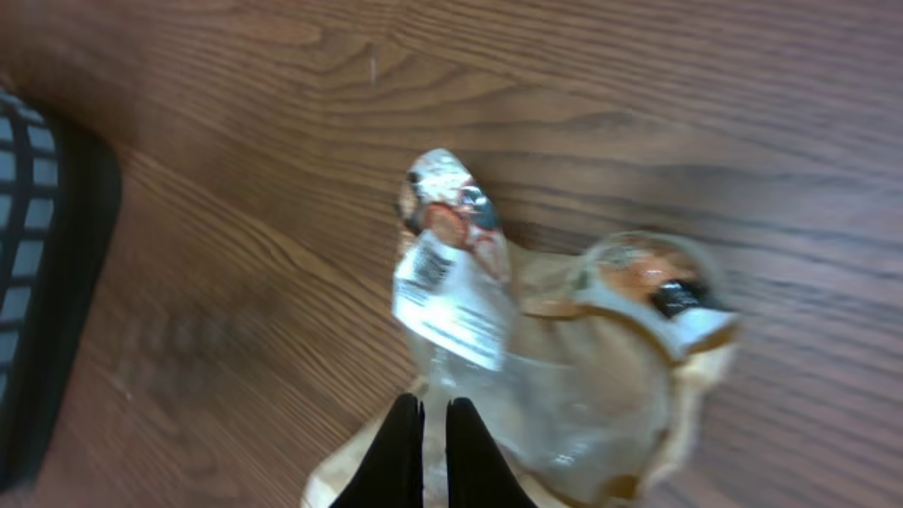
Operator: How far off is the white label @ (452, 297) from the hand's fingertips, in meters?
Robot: 0.070 m.
